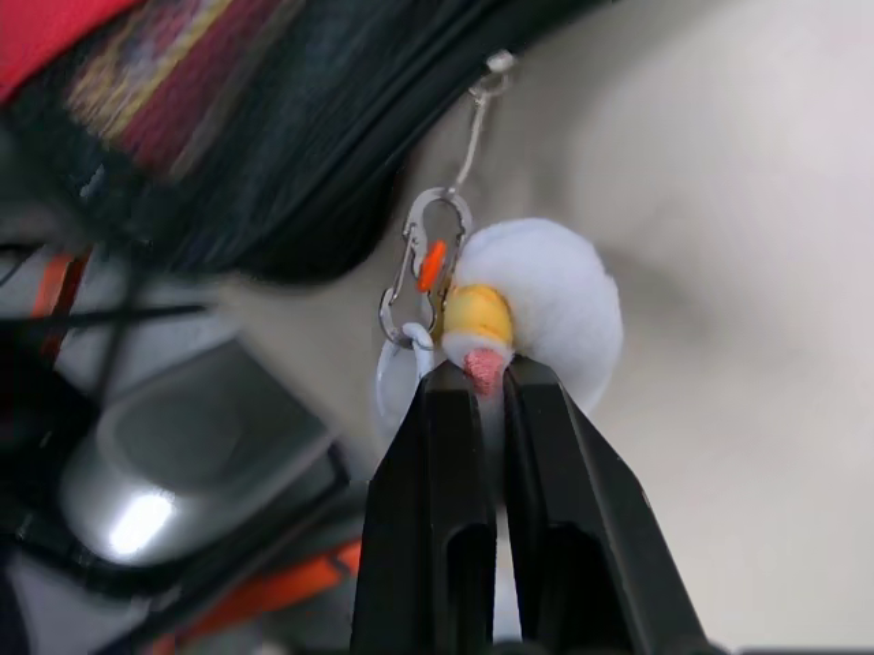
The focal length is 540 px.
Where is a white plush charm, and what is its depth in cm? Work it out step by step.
Position in the image: (533, 294)
Edges: (447, 299), (621, 322)
Size in the image = √((621 - 447)² + (322 - 299)²) = 176 px
True size ≈ 3.1 cm
Distance = focal length · true size / size in the image = 540 · 3.1 / 176 = 9.5 cm
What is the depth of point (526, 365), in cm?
8.4
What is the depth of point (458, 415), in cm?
7.3
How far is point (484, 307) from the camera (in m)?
0.09
